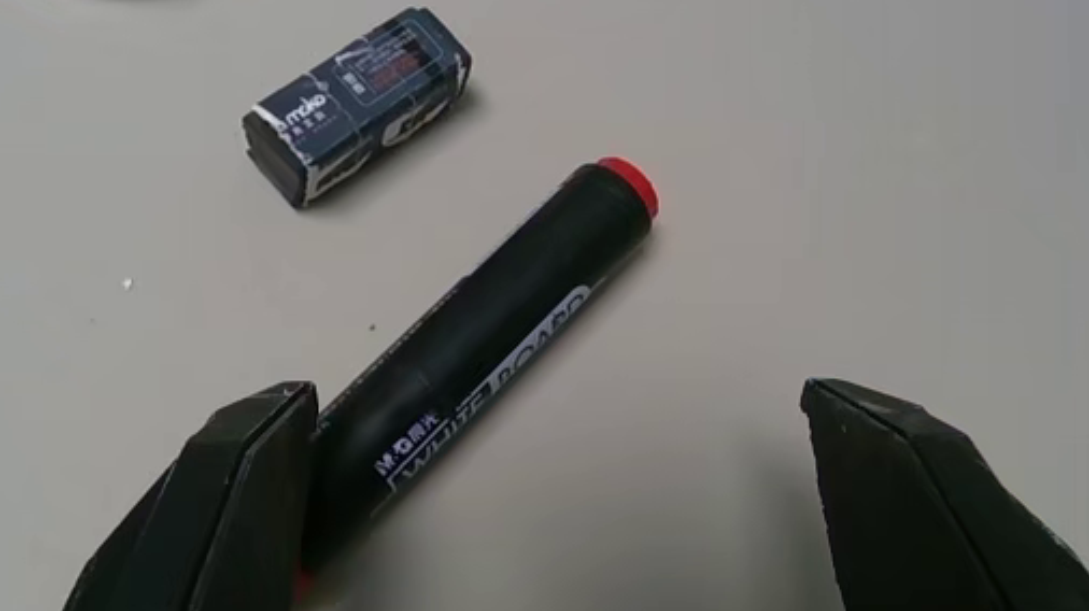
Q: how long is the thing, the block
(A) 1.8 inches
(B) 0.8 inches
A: A
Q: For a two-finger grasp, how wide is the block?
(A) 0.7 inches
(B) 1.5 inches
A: A
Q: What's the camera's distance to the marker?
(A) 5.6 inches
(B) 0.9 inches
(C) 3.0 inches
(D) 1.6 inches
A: A
